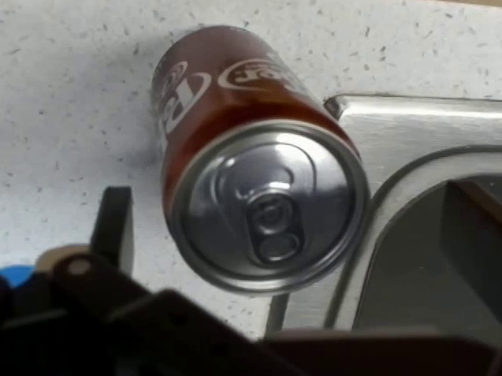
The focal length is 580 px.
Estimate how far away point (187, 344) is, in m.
0.087
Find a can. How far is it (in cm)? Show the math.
Position in the image: (263, 178)
Opposite edges: (170, 231), (316, 100)
Apparent size = √((316 − 170)² + (231 − 100)²) = 196 px
Physical size ≈ 5.6 cm
Distance from the camera = focal length × physical size ÷ apparent size = 580 × 5.6 ÷ 196 = 16.6 cm
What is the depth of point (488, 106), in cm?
27.5
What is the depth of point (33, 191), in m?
0.267
